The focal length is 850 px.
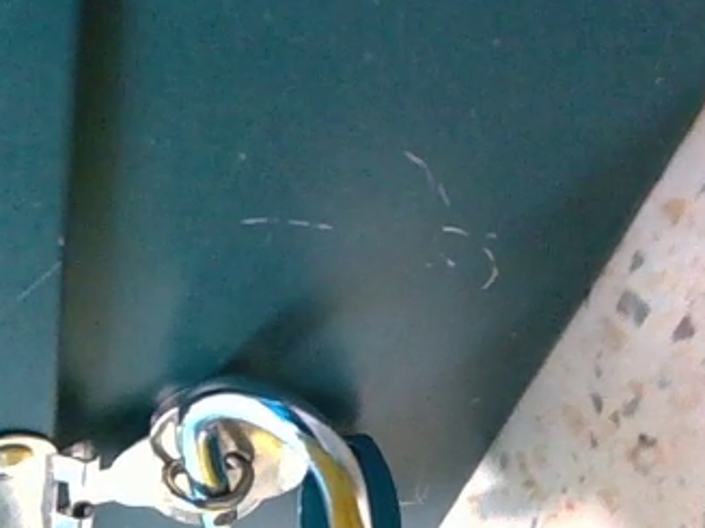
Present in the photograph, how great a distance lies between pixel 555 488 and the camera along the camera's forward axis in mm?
106

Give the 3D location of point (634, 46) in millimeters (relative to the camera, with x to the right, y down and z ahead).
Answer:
(25, -19, 76)

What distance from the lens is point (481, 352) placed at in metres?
0.101

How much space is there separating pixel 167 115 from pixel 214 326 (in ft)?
0.082

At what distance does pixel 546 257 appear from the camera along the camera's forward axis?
3.63 inches

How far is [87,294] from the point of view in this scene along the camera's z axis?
76mm

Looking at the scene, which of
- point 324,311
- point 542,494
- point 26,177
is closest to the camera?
point 26,177

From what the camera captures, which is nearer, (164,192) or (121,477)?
(164,192)

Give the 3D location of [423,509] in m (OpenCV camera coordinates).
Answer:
(0.011, 0.037, 0.125)

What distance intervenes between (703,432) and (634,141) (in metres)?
0.030

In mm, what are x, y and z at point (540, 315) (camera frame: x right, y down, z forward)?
(22, 6, 100)

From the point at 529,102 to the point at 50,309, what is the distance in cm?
4.6

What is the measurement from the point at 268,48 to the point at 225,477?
0.050 metres

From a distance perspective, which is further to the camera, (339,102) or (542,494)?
(542,494)

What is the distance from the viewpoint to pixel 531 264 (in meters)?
0.092

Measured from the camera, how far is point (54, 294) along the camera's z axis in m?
0.074

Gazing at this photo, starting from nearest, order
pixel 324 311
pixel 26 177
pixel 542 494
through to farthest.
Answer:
1. pixel 26 177
2. pixel 324 311
3. pixel 542 494

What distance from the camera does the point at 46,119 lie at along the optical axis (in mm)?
63

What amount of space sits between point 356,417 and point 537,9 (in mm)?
53

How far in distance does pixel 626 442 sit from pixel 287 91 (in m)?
0.056

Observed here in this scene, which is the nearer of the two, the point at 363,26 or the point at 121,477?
the point at 363,26

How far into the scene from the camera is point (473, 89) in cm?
7.4

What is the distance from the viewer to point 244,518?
4.34 inches
